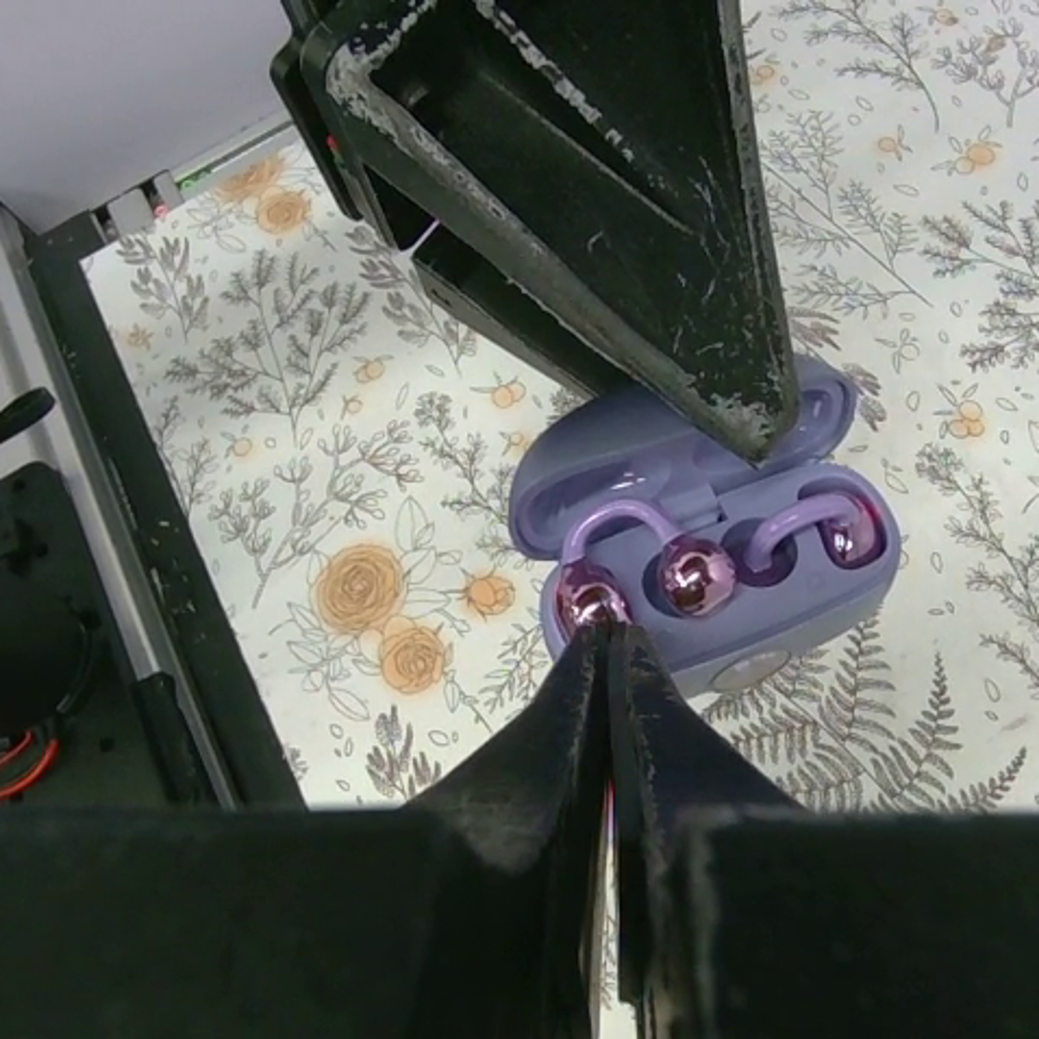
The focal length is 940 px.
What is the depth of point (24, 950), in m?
0.031
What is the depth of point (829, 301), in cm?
41.3
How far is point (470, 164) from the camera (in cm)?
14.0
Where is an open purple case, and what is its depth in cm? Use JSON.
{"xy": [696, 524], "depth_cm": 15.7}
